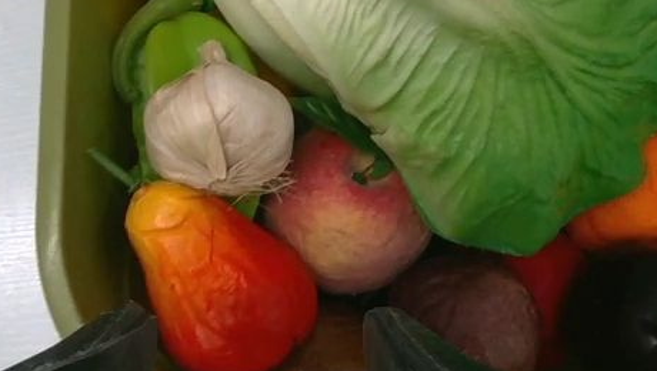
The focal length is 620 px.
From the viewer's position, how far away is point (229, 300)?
0.198 meters

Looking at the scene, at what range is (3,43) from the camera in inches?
13.70

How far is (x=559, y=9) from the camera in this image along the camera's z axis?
0.200m

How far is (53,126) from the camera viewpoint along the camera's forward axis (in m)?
0.181

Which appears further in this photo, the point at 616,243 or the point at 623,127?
the point at 616,243

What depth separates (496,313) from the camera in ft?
0.721

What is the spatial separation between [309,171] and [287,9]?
6.5cm

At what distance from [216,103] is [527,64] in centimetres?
9.5

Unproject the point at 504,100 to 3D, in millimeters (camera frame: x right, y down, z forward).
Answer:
(54, -26, 201)

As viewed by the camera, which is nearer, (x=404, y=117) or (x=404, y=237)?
(x=404, y=117)

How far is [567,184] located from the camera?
0.219 metres

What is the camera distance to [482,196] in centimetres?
20.8

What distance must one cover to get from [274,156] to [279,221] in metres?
0.041

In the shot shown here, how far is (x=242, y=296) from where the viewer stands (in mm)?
199

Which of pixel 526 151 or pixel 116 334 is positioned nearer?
pixel 116 334

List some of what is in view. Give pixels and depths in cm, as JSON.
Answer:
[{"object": "tub", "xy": [70, 110], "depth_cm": 18.5}]

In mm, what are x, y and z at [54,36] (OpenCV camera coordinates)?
(-83, -45, 184)

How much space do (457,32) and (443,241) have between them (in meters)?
0.092
